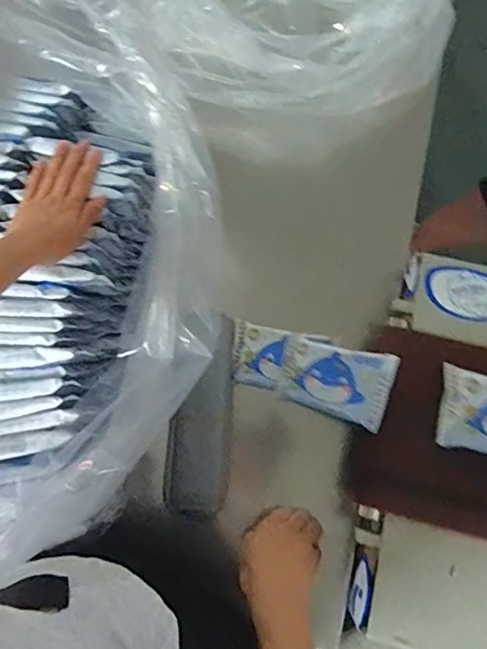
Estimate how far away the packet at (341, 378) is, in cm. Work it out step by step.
Edge pixels: (283, 365), (390, 395)
True size: about 13.3 cm
Size in pixels = sqrt((390 - 283)^2 + (395 - 365)^2) = 111 px
Focal length: about 500 px
Distance from the camera = focal length * true size / size in pixels = 500 * 13.3 / 111 = 59.9 cm
